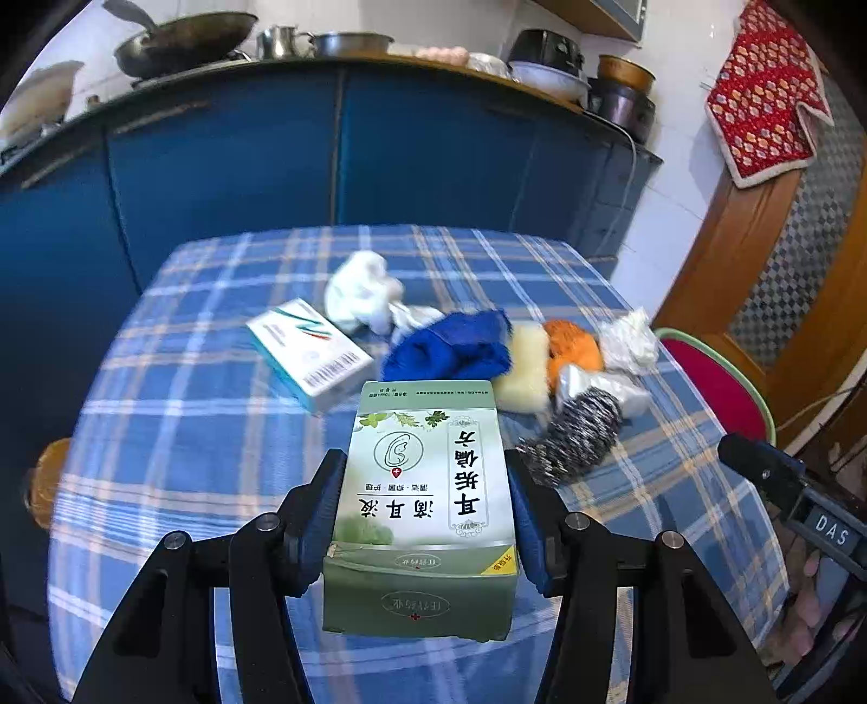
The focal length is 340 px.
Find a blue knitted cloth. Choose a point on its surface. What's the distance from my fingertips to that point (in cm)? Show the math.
Where the fingertips would meet: pixel (425, 457), depth ≈ 13.1 cm
Blue knitted cloth: pixel (465, 345), depth ≈ 18.8 cm
Forward = object depth − fingertip depth = 18.8 − 13.1 = 5.7 cm
Right of the fingertips ≈ 2.2 cm
Down from the fingertips ≈ -4.9 cm
Distance = √(forward² + right² + down²) = √(5.7² + 2.2² + (-4.9)²) = 7.8 cm
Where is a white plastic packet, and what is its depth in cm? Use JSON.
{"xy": [627, 340], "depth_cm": 22.8}
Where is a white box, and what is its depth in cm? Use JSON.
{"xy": [323, 367], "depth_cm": 20.0}
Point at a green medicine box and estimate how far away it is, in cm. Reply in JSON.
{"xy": [422, 560], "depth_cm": 8.0}
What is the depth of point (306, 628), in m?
0.11
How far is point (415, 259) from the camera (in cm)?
34.8
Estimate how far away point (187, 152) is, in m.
0.32
